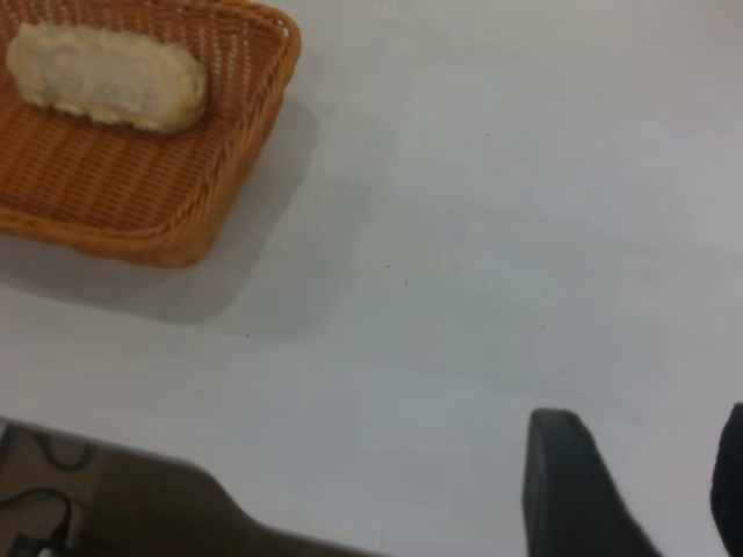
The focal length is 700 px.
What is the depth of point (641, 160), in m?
0.513
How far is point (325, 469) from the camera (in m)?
0.412
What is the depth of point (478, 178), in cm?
50.8
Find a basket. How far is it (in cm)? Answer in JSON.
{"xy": [139, 197], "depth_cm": 49.3}
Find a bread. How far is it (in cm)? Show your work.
Location: (106, 76)
Endpoints: (99, 122), (114, 31)
Size in the image = sqrt((114 - 99)^2 + (122 - 31)^2) = 92 px
True size ≈ 6.4 cm
Depth = focal length * true size / size in the image = 700 * 6.4 / 92 = 48.7 cm
